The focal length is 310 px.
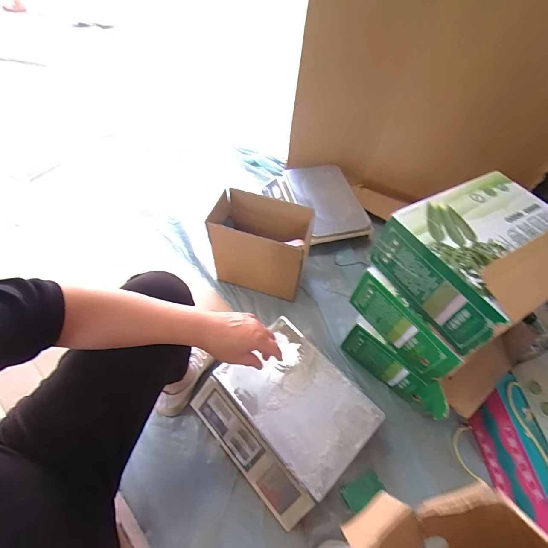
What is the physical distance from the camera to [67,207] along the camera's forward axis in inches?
54.94

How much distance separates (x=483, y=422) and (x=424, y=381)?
0.215 m

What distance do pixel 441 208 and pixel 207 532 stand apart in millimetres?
807

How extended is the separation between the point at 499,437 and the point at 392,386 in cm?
24.0

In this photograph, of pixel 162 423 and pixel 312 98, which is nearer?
pixel 162 423

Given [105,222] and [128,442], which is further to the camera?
[105,222]

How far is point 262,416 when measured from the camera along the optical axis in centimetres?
68.0

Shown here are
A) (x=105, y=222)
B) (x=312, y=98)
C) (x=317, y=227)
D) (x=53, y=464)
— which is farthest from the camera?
(x=105, y=222)

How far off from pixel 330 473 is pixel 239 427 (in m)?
0.216

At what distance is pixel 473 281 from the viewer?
0.518m

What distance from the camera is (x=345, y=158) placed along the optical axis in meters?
1.284

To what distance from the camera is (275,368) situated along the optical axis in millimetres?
744

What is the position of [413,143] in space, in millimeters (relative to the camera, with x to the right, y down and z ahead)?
(554, -520, 1246)

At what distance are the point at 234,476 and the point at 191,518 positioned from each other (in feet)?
0.359

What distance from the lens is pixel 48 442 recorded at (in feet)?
1.430

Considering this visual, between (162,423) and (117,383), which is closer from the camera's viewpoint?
(117,383)

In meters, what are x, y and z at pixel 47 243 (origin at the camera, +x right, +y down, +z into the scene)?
(-1.031, -0.139, 1.425)

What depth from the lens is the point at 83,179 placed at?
135.9 centimetres

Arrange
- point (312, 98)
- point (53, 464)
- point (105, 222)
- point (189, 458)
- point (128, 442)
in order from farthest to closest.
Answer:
point (105, 222), point (312, 98), point (189, 458), point (128, 442), point (53, 464)

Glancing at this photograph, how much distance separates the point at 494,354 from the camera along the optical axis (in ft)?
2.527

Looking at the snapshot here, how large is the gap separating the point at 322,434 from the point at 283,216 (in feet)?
1.854

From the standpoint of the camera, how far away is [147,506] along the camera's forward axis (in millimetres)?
659

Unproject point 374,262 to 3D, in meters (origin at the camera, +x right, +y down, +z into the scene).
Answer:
(0.225, -0.025, 0.700)
